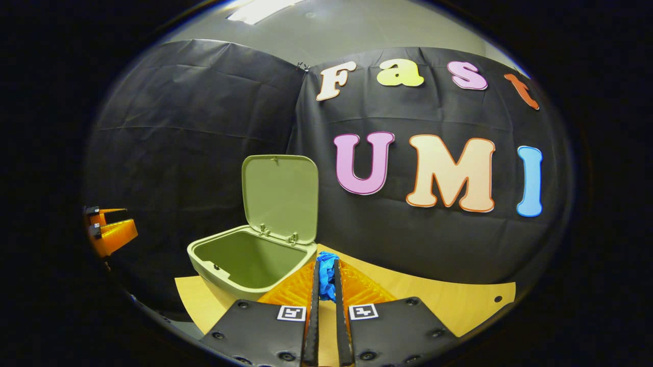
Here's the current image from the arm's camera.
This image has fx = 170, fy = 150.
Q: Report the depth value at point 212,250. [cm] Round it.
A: Approx. 26 cm
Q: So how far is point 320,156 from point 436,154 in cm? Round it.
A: Approx. 57 cm
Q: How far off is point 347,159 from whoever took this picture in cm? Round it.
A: Approx. 74 cm
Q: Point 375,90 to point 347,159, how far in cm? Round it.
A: Approx. 42 cm
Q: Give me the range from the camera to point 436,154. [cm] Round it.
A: Approx. 48 cm
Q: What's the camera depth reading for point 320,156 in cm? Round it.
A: Approx. 86 cm
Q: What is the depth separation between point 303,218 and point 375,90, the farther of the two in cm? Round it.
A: Approx. 29 cm
